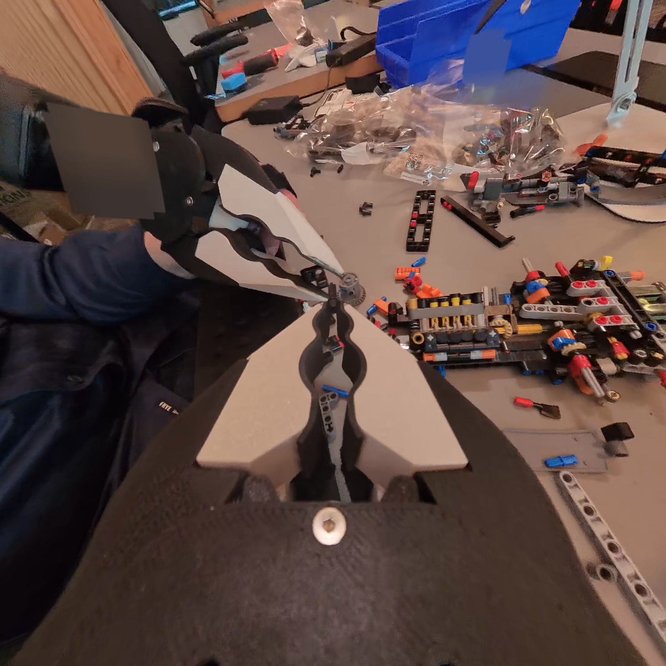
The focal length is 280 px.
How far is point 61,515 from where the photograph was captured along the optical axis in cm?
26.6

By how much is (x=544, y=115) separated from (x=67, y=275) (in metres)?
0.588

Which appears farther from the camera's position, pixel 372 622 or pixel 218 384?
pixel 218 384

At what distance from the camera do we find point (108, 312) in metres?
0.347

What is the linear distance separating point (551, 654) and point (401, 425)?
0.041 meters

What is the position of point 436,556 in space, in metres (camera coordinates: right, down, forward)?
(0.017, 0.037, 0.046)

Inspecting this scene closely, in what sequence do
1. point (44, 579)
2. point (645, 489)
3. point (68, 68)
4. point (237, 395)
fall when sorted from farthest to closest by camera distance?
point (68, 68) > point (44, 579) > point (645, 489) > point (237, 395)

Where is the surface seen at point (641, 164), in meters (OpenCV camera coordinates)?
(0.303, -0.166, 0.274)

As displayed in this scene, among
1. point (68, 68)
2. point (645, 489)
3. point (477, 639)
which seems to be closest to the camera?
point (477, 639)

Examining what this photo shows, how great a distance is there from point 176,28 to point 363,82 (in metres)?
5.544

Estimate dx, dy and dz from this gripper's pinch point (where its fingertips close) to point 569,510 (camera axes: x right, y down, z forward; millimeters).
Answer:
(133, 115, 5)

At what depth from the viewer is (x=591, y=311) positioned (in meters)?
0.190

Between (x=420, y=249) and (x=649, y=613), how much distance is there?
10.94 inches

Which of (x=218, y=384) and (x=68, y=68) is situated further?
(x=68, y=68)

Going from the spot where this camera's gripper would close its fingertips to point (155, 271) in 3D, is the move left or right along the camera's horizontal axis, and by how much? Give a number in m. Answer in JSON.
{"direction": "left", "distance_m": 0.209}

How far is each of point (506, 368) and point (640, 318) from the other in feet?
0.261

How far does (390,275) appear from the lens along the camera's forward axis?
0.287 metres

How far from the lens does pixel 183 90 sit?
1116 mm

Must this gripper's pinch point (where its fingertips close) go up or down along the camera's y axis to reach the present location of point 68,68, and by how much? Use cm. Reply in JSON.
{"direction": "up", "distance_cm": 44.2}

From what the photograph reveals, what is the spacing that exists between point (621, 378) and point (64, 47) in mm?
862

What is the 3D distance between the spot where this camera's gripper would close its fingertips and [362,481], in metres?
0.120

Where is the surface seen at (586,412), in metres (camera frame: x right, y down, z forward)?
(0.166, 0.052, 0.183)

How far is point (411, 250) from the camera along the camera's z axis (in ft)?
0.983

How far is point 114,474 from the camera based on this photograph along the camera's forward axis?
11.88 inches

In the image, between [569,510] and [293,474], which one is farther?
[569,510]

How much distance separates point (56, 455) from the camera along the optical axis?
26.1 centimetres

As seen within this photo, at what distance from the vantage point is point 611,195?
0.276 meters
